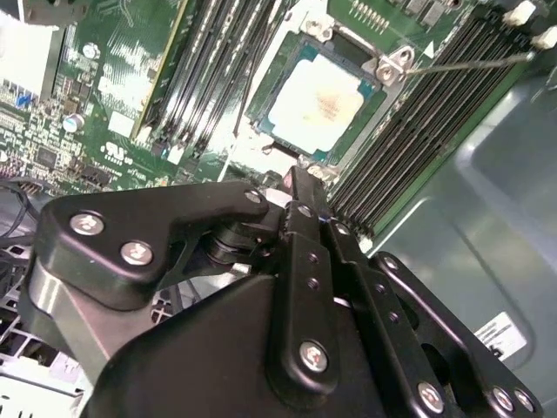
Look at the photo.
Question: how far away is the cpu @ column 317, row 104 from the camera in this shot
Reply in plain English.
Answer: The cpu @ column 317, row 104 sits 0.19m from the camera.

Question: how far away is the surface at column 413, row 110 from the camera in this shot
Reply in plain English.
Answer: The surface at column 413, row 110 sits 0.20m from the camera.

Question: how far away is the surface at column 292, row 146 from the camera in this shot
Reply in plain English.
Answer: The surface at column 292, row 146 sits 0.21m from the camera.

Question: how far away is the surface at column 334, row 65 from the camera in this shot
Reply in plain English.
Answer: The surface at column 334, row 65 sits 0.18m from the camera.

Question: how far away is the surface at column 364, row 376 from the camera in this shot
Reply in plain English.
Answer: The surface at column 364, row 376 sits 0.07m from the camera.

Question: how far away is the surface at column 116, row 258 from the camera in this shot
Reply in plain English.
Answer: The surface at column 116, row 258 sits 0.07m from the camera.

